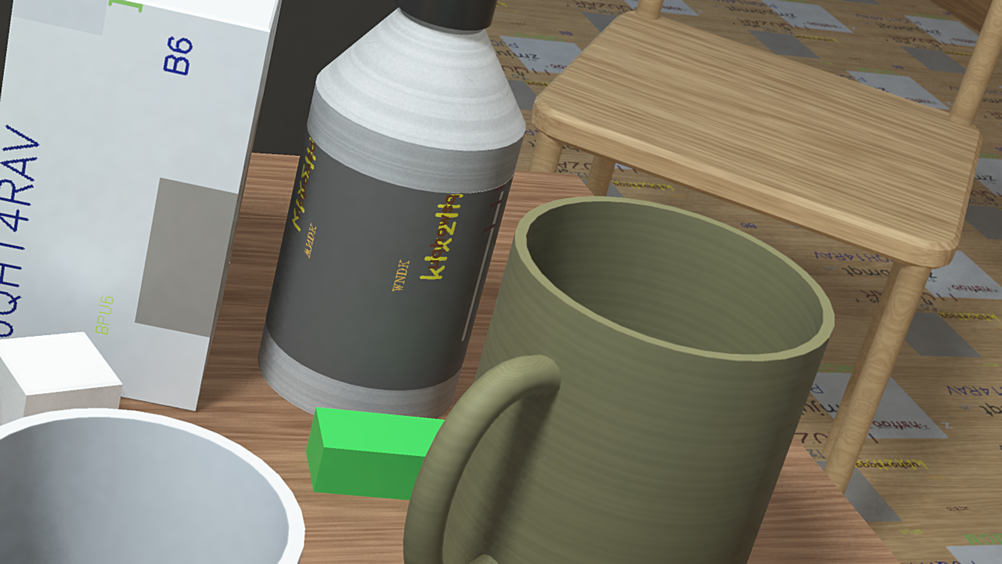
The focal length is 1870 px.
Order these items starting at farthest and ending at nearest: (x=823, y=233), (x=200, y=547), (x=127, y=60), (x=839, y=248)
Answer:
(x=839, y=248)
(x=823, y=233)
(x=127, y=60)
(x=200, y=547)

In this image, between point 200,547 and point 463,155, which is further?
point 463,155

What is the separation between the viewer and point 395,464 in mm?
555

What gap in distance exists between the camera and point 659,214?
524 mm

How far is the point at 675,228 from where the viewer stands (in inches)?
20.69

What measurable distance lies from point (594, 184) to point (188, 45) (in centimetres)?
176.1

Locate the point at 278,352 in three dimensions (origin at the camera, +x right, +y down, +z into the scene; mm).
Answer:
(-71, 23, 595)

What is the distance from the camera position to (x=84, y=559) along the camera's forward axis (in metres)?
0.394

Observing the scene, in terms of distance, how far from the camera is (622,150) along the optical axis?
1826 mm

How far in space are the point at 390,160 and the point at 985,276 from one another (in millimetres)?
2535

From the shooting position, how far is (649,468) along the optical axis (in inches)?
18.26

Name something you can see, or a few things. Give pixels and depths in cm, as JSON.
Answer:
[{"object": "block", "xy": [367, 452], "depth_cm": 55.1}]

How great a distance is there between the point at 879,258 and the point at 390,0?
2032mm

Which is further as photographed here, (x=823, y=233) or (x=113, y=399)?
(x=823, y=233)

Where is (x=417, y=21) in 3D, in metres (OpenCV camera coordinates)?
(-0.025, -0.077, 0.554)

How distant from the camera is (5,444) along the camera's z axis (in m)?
0.364

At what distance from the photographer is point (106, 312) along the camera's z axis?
0.560 metres

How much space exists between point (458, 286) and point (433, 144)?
52 millimetres
